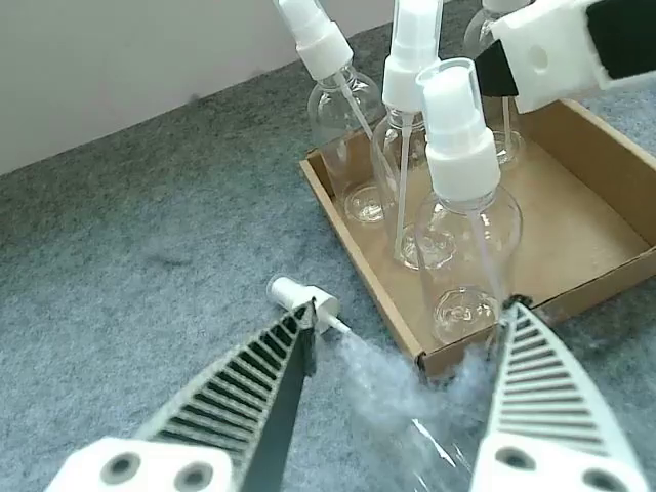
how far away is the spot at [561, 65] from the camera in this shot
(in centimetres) 14.1 cm
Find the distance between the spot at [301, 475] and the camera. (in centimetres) 22.1 cm
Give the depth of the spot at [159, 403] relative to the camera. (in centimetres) 26.2 cm
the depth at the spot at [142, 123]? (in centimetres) 43.8 cm
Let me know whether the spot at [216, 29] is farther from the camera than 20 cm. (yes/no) Yes
